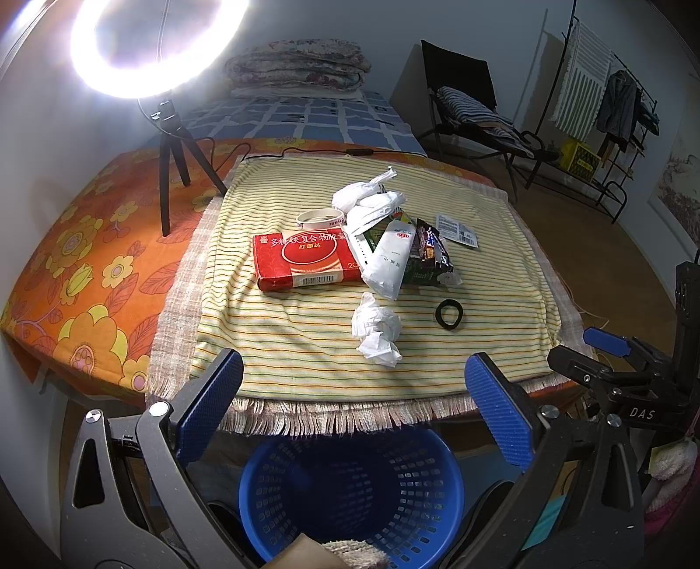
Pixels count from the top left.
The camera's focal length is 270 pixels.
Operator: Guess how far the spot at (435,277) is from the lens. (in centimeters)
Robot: 33.3 centimeters
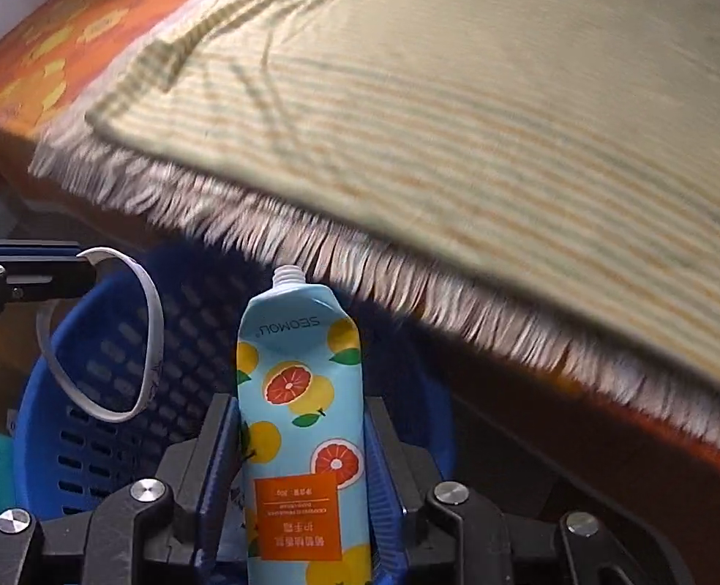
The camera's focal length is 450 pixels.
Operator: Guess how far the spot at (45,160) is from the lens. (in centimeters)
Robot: 25.5 centimeters
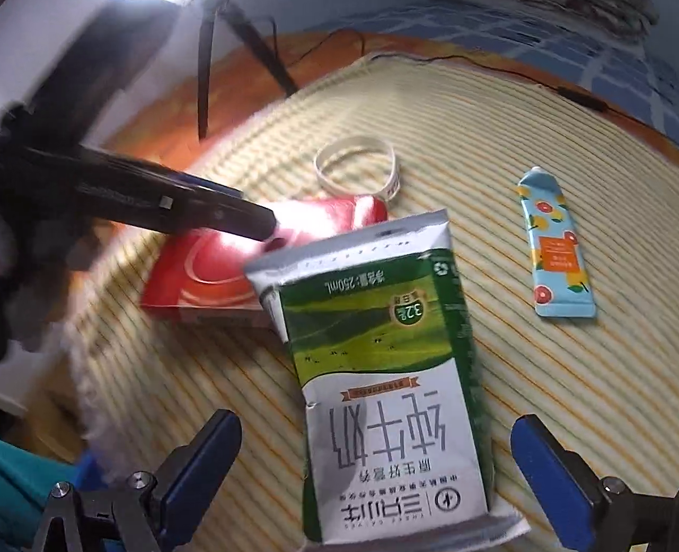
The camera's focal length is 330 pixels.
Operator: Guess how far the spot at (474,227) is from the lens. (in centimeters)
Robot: 18.4 centimeters
